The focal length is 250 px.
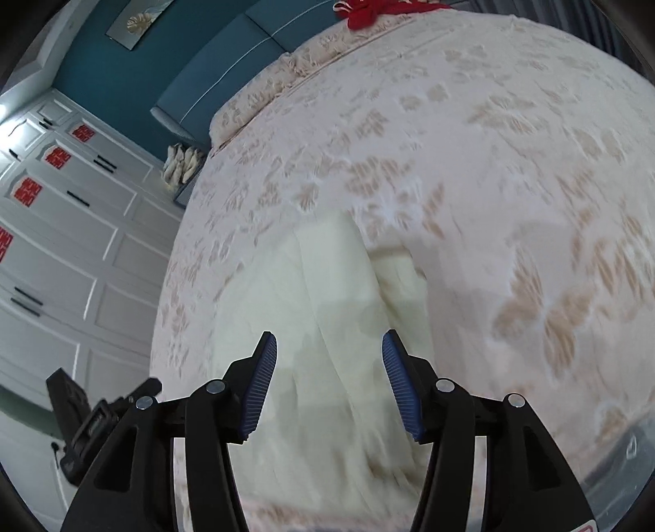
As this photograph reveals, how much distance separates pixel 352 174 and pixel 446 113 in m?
0.214

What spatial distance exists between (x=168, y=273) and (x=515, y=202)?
102.9 centimetres

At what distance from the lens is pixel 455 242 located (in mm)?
261

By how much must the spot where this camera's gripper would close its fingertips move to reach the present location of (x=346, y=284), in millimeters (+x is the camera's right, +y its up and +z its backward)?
(12, 29, -71)

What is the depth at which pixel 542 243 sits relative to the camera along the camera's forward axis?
19.3cm

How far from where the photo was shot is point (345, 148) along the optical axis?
0.476m

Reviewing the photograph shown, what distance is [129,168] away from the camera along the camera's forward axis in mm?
1425

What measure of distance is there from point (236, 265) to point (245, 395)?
0.495m

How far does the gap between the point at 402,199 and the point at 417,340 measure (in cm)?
21.6

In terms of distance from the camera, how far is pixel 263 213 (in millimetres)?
559

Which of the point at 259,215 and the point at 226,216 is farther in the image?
the point at 226,216

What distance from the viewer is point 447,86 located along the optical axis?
381 mm

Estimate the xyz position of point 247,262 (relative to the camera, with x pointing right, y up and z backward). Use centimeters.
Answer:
(-17.1, 2.7, -51.2)

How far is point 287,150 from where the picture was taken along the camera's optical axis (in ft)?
2.113

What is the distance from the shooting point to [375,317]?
0.183 metres

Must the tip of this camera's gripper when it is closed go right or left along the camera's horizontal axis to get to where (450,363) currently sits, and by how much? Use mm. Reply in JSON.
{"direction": "right", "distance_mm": 115}

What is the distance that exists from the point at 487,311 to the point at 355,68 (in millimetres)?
954

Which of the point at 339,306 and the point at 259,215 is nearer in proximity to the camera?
the point at 339,306

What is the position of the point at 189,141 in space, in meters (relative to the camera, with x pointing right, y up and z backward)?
(-1.045, 0.999, -1.501)

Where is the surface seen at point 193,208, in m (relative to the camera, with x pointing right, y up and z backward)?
(-0.616, 0.303, -1.011)

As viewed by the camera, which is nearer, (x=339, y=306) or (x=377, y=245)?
(x=339, y=306)

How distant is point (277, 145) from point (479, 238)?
2.247ft

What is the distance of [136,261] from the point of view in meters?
1.285

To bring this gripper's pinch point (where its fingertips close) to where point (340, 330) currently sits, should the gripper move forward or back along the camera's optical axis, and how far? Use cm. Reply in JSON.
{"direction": "forward", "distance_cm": 6.3}

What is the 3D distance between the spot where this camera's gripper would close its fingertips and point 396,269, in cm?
11.3

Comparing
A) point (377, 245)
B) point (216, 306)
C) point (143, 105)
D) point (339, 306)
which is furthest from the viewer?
point (143, 105)

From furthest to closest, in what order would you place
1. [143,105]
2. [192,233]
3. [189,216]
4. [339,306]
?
[143,105], [189,216], [192,233], [339,306]
